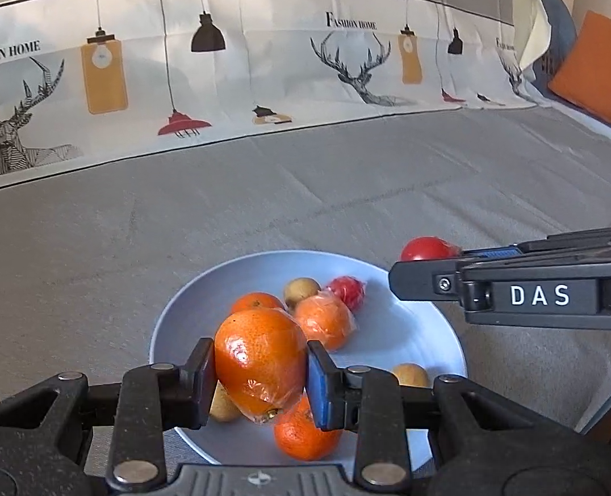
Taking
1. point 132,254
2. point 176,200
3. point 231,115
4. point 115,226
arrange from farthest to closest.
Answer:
point 231,115
point 176,200
point 115,226
point 132,254

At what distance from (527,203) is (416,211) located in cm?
18.3

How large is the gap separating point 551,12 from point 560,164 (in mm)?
865

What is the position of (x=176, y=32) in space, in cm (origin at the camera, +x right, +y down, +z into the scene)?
(-18.6, -32.5, 55.6)

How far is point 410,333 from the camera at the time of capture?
11.64 inches

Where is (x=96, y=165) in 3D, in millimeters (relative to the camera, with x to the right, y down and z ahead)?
(-254, -102, 467)

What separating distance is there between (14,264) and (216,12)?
1.588ft

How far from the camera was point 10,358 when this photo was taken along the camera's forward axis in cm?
23.3

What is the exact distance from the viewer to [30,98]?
0.474m

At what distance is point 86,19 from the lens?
476 millimetres

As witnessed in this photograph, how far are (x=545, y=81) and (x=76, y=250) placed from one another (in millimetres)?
1471

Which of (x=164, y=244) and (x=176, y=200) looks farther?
(x=176, y=200)

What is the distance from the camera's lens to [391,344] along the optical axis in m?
0.290

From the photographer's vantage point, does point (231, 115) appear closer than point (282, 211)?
No

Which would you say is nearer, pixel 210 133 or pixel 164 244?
pixel 164 244

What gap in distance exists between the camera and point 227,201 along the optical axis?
431 millimetres

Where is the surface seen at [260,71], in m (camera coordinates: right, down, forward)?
(-0.069, -0.289, 0.651)

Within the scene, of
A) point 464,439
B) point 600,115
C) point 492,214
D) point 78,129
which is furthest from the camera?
point 600,115

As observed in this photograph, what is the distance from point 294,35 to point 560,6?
3.772 feet

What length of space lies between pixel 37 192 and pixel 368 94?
1.971 feet

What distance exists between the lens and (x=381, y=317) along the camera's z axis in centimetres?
30.8

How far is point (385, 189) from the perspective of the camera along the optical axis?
1.604 ft

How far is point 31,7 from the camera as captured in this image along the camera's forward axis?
424mm
